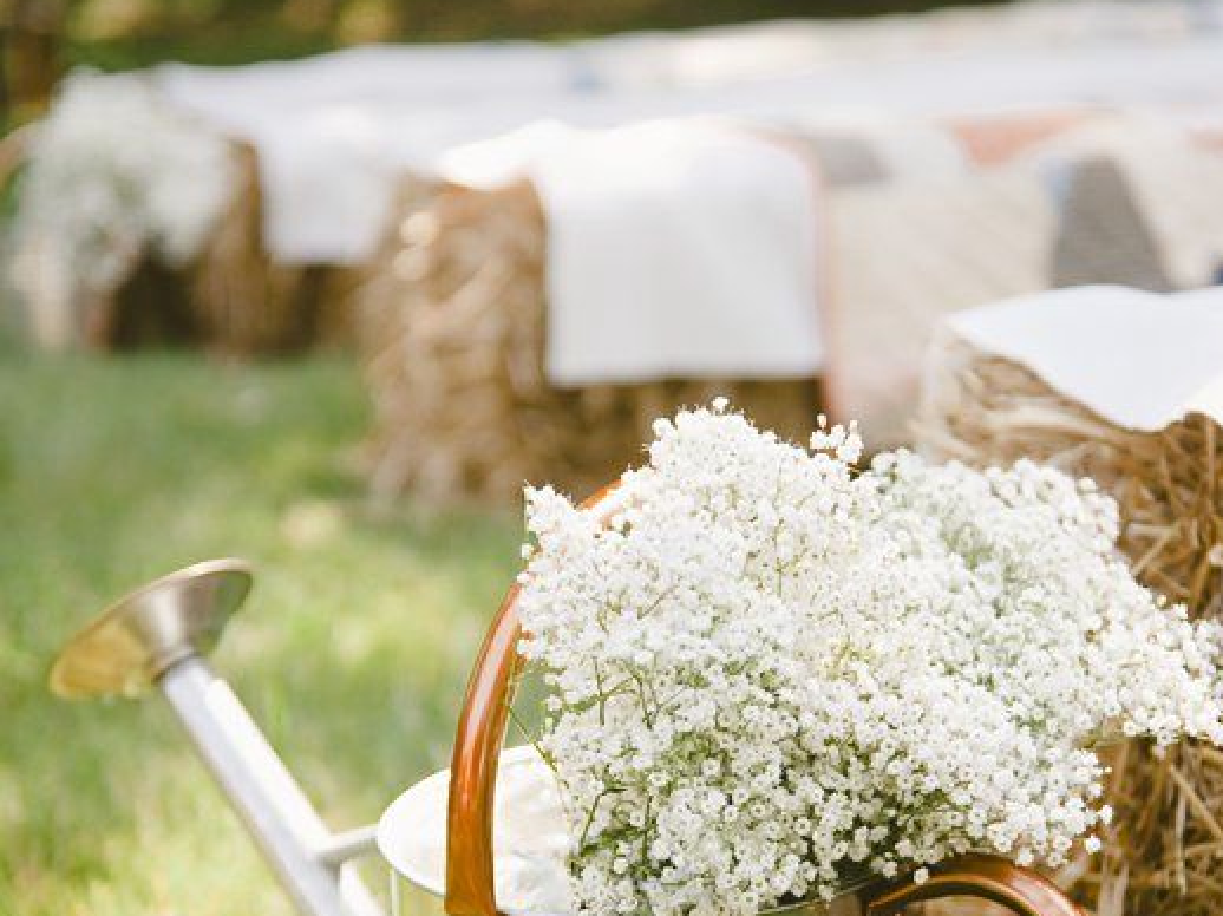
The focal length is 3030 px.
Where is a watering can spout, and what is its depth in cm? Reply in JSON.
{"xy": [239, 761], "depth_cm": 119.8}
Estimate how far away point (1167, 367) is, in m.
1.172
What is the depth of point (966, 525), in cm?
108.7
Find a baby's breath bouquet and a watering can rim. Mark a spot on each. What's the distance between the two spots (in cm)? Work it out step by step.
Baby's breath bouquet: pixel (834, 666), depth ~ 103.1 cm
Watering can rim: pixel (426, 858), depth ~ 107.2 cm
Offset across the image ~ 15.8 cm
Depth offset = 107.2 - 103.1 = 4.1 cm
Straight-line distance = sqrt(offset across the image**2 + depth offset**2) = sqrt(15.8**2 + 4.1**2) = 16.3 cm
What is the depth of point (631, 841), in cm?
100.8
